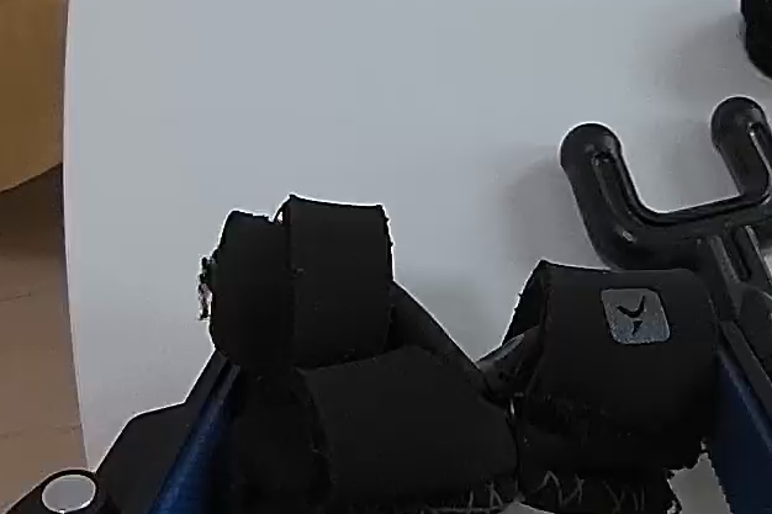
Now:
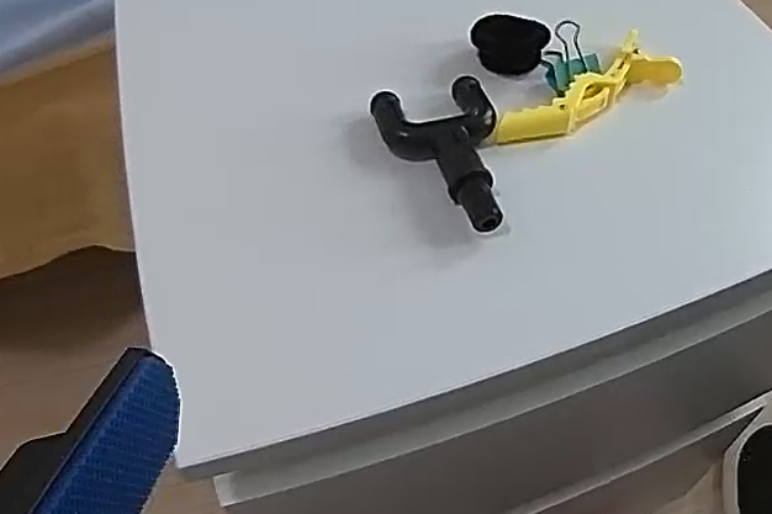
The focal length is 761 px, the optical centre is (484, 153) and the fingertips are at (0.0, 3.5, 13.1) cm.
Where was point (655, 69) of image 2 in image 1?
out of view
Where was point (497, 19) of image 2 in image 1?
out of view
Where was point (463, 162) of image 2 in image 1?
[765, 328]
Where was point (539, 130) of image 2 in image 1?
out of view
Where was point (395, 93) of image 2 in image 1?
[610, 126]
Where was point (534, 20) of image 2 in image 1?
out of view
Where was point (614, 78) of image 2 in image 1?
out of view
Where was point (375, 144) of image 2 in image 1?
[573, 223]
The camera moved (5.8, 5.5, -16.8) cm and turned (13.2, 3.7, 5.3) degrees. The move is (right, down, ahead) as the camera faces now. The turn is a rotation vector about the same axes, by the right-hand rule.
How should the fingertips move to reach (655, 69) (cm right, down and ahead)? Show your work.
Same point in image 1: out of view, so can't triangulate
Depth by eye ≈ 36.0 cm
Right of the camera ≈ 8.3 cm
Down from the camera ≈ -4.1 cm
Offset = (right, down, depth) - fingertips = (8.3, -4.1, 36.0) - (0.0, 3.5, 13.1) = (8.3, -7.6, 22.9) cm
Would closing now pinch that exact spot? no
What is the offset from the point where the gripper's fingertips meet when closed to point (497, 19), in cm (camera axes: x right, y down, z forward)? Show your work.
Same point in image 1: out of view, so can't triangulate
Depth by eye ≈ 36.7 cm
Right of the camera = (x - centre x) · depth / focal length = (497 - 484) · 36.7 / 761 = 0.6 cm
Down from the camera = (y - centre y) · depth / focal length = (19 - 153) · 36.7 / 761 = -6.5 cm
Offset = (right, down, depth) - fingertips = (0.6, -6.5, 36.7) - (0.0, 3.5, 13.1) = (0.6, -10.0, 23.6) cm
Would closing now pinch that exact spot? no
